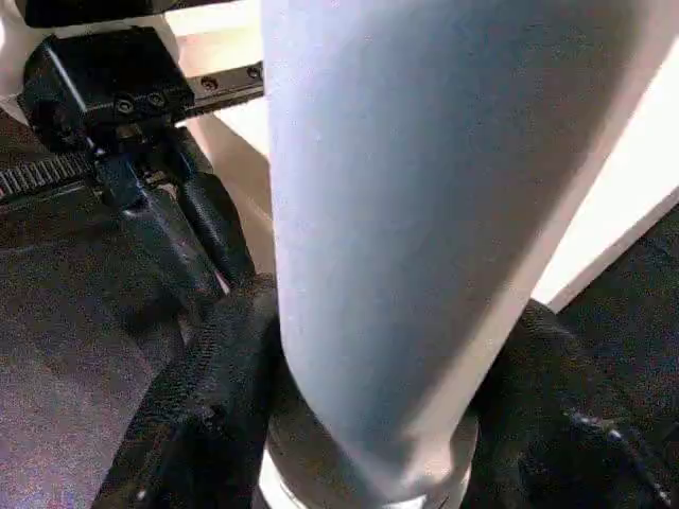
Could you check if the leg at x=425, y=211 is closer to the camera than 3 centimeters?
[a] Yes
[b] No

b

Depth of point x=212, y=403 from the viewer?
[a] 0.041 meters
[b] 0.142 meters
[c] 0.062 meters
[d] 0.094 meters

c

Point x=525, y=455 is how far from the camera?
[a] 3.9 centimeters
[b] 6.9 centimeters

b

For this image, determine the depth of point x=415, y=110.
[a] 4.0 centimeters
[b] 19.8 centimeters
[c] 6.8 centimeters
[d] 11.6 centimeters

a

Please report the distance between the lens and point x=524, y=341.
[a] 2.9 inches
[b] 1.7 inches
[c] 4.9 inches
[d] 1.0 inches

a

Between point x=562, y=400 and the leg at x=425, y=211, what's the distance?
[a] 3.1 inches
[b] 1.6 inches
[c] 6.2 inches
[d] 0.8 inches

b

